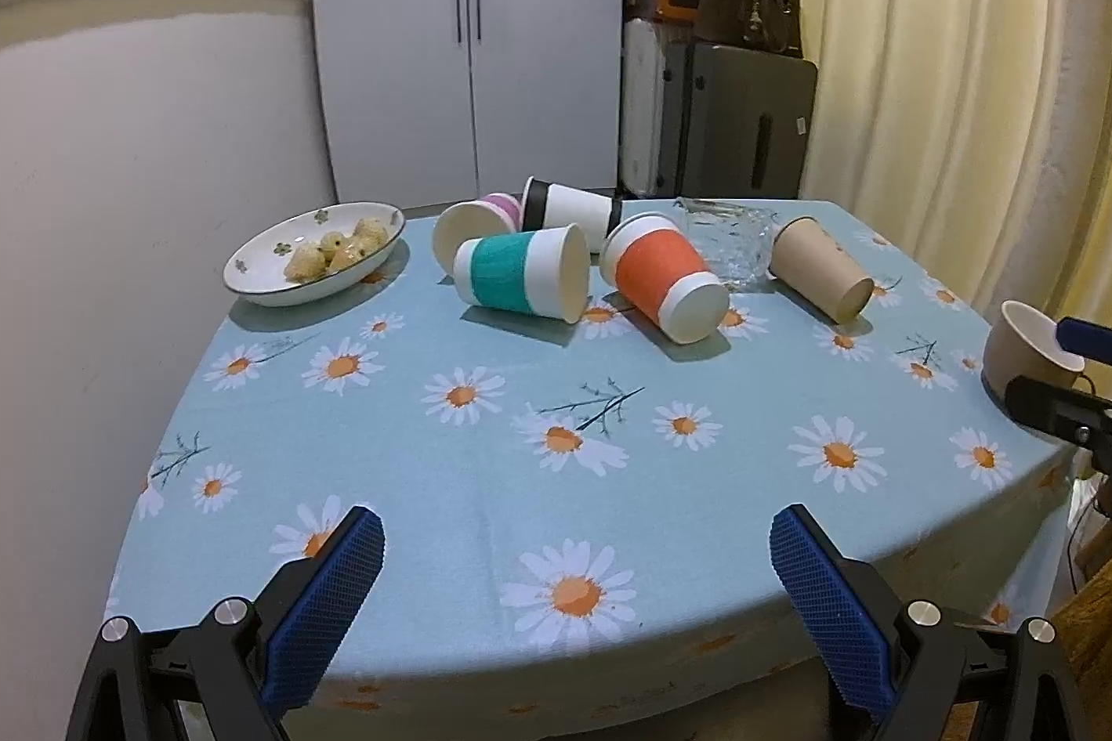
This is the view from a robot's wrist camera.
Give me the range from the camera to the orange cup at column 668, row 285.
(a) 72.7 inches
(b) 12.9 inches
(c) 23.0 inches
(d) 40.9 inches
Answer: (b)
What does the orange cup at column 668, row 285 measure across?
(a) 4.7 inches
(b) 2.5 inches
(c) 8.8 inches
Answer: (b)
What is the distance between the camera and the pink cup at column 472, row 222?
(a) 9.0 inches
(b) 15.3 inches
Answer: (b)
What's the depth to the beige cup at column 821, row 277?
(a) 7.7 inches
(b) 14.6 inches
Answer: (b)
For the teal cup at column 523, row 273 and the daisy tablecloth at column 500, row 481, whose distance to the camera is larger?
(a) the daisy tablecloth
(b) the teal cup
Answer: (b)
